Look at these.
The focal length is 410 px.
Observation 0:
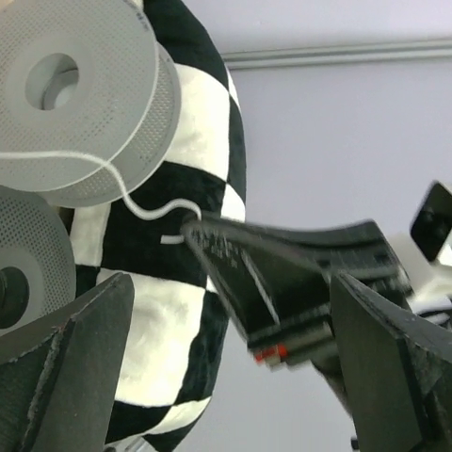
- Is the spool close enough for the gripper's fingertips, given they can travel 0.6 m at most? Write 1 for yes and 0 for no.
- 1
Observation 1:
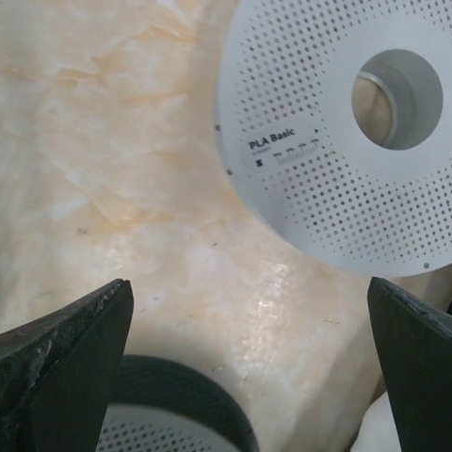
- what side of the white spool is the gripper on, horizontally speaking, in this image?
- Left
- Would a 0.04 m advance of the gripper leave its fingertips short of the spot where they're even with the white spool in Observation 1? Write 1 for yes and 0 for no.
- 1
